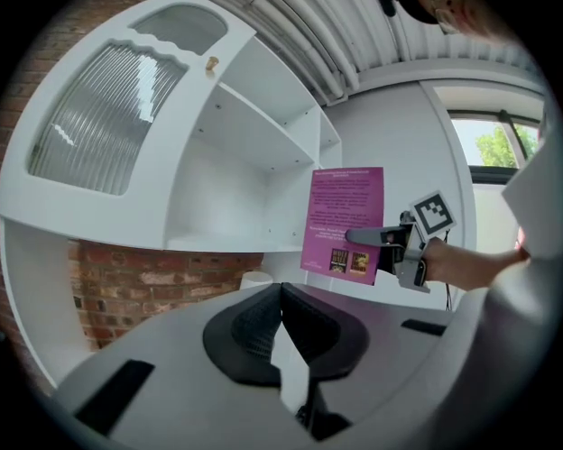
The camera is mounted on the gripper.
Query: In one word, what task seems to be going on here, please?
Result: Shelving
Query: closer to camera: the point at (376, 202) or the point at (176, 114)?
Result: point at (176, 114)
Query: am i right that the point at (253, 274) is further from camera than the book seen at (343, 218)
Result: yes
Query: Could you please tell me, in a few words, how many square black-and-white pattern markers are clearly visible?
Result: Just one marker
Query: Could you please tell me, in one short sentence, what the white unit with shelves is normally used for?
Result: It is normally used for storing or displaying things.
